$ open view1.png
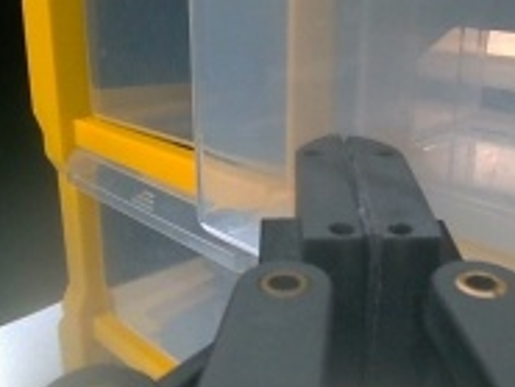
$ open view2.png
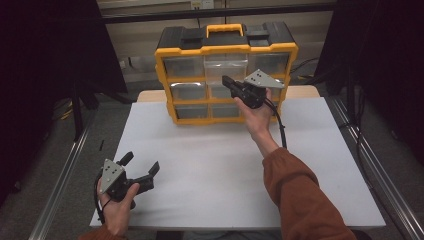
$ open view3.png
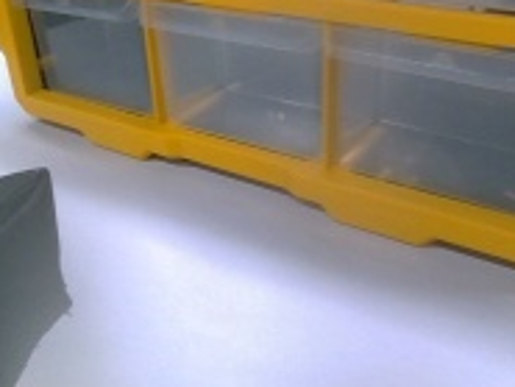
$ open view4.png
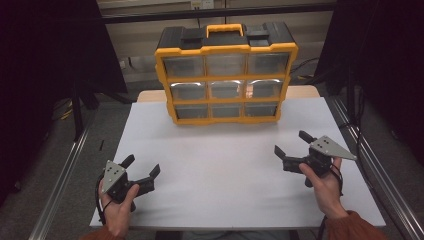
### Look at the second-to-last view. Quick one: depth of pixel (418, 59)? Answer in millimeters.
Approximately 263 millimetres.

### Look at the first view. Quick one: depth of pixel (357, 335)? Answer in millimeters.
Approximately 87 millimetres.

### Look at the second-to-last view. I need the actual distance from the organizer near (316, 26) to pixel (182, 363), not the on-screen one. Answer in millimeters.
Approximately 165 millimetres.

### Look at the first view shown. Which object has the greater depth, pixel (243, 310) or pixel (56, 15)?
Pixel (56, 15).

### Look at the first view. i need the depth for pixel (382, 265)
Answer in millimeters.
Approximately 83 millimetres.

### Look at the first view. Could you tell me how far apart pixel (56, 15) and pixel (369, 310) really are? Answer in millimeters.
Approximately 206 millimetres.

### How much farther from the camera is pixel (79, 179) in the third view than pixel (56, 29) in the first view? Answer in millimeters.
138 millimetres.

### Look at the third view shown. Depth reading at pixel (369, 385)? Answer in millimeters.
Approximately 236 millimetres.

